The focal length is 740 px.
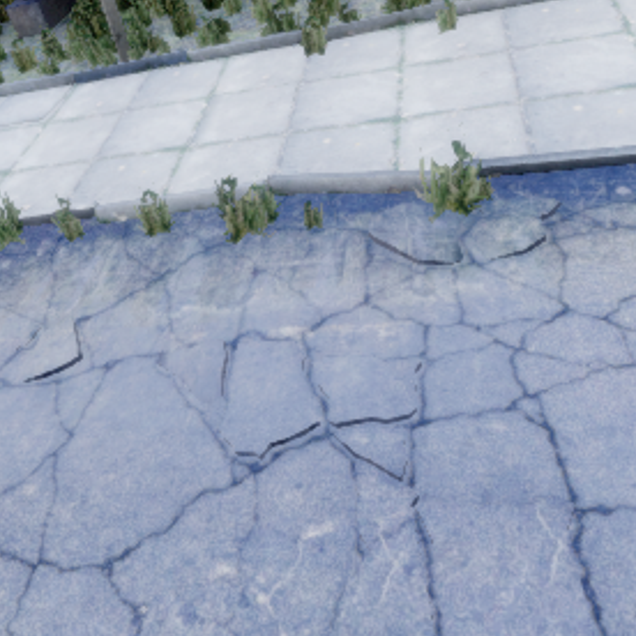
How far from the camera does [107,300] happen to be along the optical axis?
5309 millimetres

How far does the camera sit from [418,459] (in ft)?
12.7

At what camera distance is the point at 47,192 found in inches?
264

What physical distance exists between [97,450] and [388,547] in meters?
1.77

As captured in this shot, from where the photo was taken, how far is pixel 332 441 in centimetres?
406

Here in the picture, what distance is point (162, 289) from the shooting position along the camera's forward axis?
5.27 metres

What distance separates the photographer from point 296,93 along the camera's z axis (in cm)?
711

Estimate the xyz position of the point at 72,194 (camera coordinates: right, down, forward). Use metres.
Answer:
(-2.30, -1.16, 6.57)

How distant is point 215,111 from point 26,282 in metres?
2.66

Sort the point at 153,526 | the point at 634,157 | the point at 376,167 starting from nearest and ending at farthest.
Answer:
the point at 153,526 → the point at 634,157 → the point at 376,167

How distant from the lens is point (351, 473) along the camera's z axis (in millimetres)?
3898

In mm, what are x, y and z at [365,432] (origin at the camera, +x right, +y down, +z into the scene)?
(222, 562, 4013)

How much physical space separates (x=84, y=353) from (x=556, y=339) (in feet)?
9.69

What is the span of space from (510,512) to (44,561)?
229 cm

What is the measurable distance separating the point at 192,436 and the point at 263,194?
2.28 meters

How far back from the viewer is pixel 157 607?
3577mm

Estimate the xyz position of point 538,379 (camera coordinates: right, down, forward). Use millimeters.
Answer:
(1121, 283, 4100)

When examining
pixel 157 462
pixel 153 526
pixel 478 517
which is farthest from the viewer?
pixel 157 462

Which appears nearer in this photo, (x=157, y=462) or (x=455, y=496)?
(x=455, y=496)

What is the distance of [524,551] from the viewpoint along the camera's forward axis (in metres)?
3.43

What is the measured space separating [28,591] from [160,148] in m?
4.32

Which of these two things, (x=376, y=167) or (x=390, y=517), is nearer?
(x=390, y=517)

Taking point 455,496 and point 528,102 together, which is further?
point 528,102
